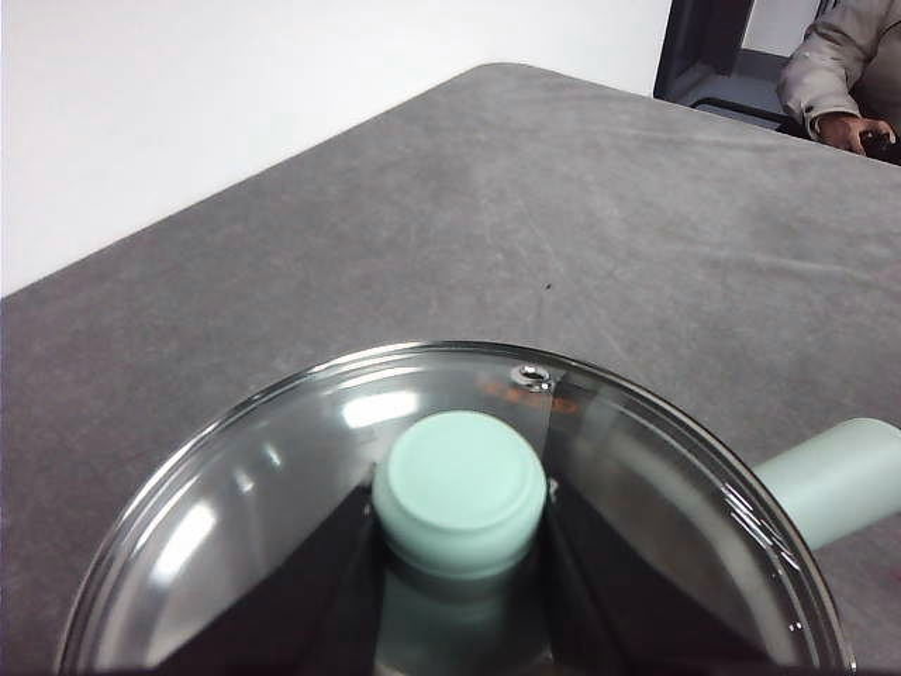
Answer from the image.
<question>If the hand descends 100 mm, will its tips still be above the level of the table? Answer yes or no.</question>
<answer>Yes</answer>
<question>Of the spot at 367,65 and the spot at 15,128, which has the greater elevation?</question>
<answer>spot at 15,128</answer>
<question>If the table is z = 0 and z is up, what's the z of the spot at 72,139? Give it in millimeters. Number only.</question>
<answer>80</answer>
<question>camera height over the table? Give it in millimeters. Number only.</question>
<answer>279</answer>
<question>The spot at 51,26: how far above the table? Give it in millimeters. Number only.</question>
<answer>149</answer>
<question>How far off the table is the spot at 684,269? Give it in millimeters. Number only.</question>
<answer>0</answer>
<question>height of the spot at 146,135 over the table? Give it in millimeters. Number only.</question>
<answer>64</answer>
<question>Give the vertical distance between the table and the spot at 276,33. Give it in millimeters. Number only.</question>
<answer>104</answer>
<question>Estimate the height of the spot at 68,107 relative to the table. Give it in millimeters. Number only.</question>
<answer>100</answer>
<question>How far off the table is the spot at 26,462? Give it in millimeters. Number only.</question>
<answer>0</answer>
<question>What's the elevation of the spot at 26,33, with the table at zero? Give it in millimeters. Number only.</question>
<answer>149</answer>
